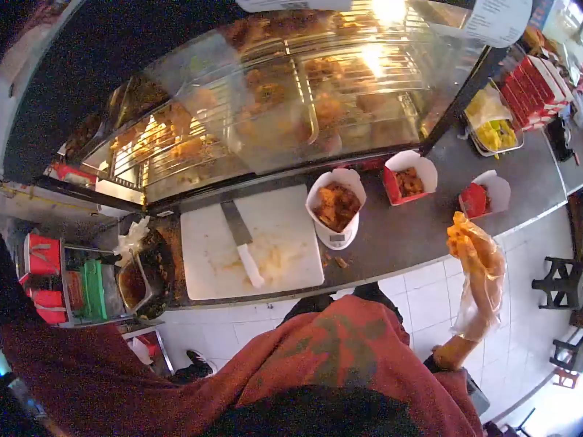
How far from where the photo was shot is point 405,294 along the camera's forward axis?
1.202m

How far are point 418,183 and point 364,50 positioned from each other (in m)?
0.403

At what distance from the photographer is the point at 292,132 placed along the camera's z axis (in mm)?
516

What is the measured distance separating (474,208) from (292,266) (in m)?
0.550

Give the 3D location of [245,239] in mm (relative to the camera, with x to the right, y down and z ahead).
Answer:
(-133, 60, 638)

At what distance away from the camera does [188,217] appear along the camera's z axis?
70.2 centimetres

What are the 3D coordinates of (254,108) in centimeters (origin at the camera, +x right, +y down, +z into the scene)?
(-9.4, -26.7, 49.4)

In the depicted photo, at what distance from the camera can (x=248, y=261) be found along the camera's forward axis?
2.018 feet

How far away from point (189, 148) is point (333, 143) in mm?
366

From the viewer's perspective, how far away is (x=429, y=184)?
0.474 meters

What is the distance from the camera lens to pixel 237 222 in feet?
2.195

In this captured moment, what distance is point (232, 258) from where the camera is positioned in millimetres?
643

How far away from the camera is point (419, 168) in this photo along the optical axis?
1.589ft

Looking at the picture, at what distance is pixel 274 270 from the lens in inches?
23.81

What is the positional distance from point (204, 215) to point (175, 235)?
13.9 cm

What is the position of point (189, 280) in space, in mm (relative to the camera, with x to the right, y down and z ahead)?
(-338, 204, 665)
